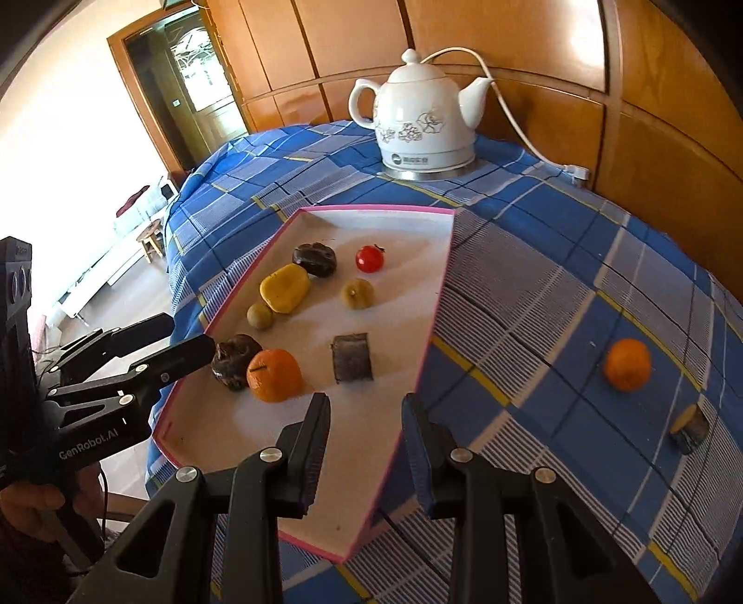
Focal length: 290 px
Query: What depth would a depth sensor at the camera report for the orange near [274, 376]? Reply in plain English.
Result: Depth: 18.0 cm.
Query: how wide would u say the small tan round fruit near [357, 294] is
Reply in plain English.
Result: Maybe 2.6 cm.
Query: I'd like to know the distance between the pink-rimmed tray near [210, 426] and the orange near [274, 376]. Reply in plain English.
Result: Approximately 8.8 cm.
